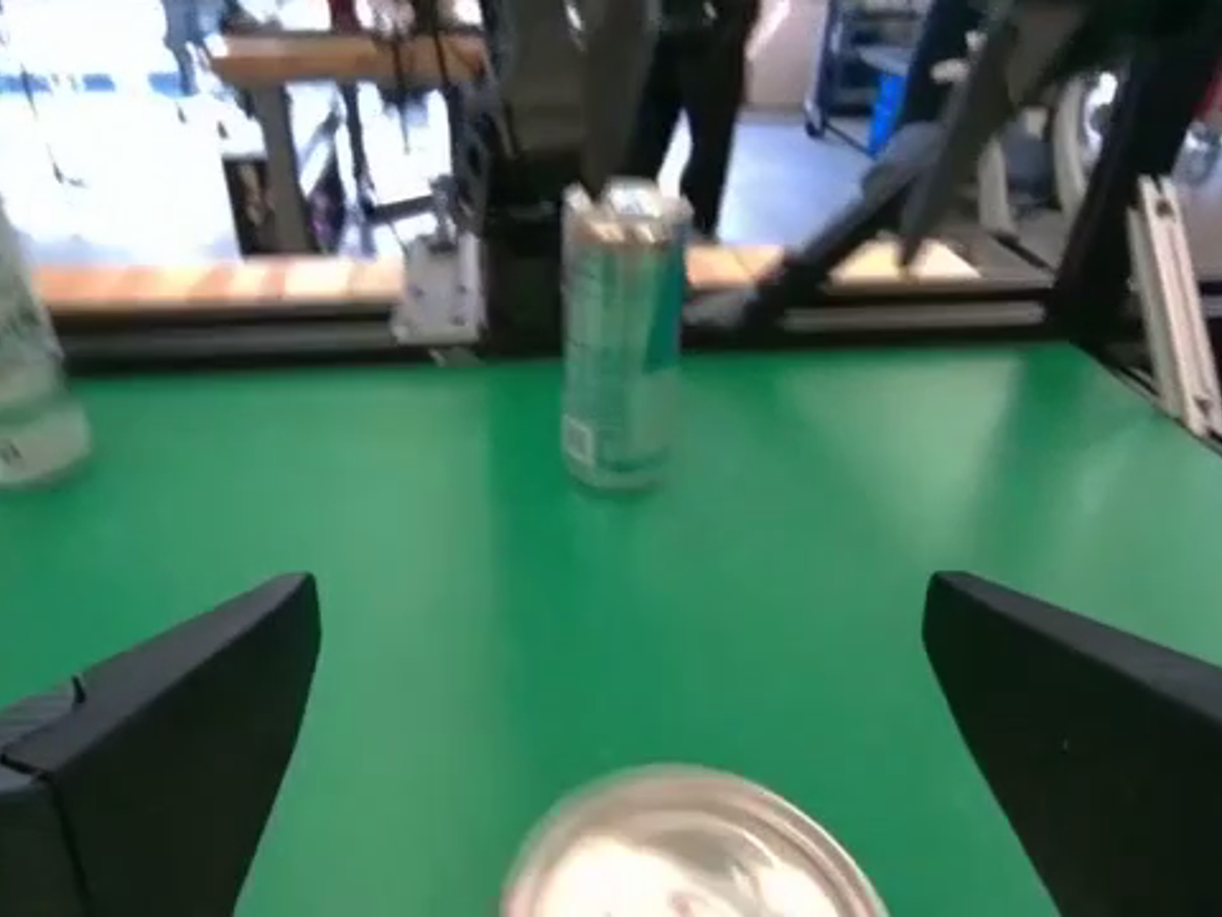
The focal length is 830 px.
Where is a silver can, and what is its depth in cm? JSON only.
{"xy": [627, 227], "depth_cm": 33.6}
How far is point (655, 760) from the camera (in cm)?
29.1
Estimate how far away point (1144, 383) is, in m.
0.509
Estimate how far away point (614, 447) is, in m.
0.396
